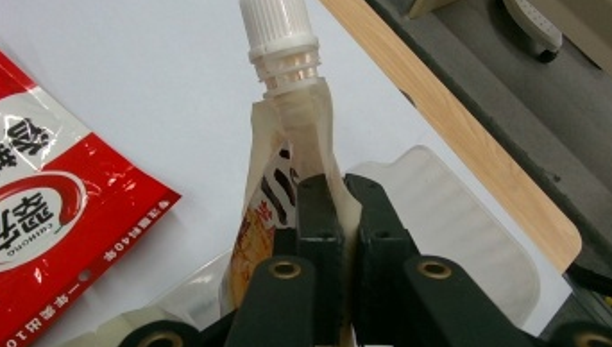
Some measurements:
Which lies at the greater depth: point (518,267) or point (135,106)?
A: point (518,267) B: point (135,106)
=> B
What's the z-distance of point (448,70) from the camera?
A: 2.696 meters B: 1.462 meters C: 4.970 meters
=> B
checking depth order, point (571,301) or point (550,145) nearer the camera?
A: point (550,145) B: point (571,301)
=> B
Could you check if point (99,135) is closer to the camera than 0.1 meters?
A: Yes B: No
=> B
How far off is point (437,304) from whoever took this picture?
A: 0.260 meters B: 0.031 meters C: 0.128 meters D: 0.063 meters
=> D
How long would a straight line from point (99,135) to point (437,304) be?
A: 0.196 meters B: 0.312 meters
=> B
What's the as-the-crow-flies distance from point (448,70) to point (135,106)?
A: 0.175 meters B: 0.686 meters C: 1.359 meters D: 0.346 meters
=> C
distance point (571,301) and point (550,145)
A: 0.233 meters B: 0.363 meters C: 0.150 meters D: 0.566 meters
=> D
